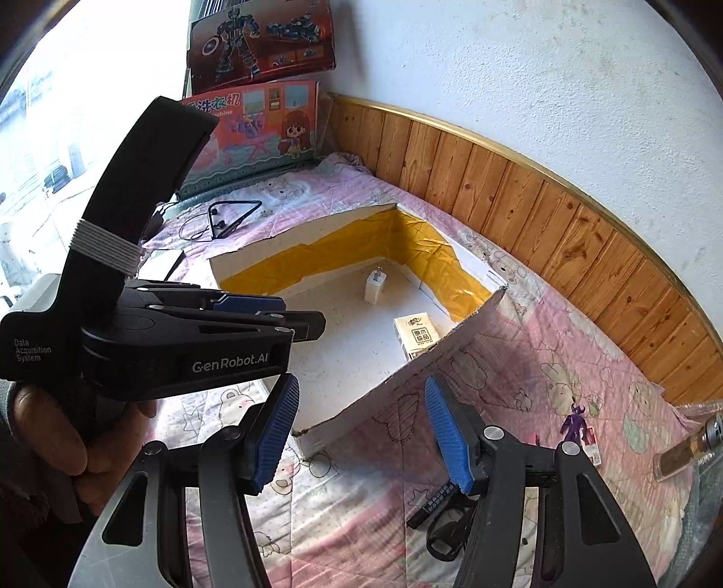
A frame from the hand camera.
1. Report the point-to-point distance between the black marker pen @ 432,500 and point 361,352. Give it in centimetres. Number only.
20.1
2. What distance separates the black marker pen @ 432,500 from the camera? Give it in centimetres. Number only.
23.1
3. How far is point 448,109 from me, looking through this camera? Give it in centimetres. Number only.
49.0
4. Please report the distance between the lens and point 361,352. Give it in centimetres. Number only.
35.4
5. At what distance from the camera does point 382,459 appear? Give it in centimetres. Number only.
26.7
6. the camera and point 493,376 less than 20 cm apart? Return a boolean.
false
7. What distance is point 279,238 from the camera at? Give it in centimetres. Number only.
32.5
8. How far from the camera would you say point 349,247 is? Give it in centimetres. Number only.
41.7
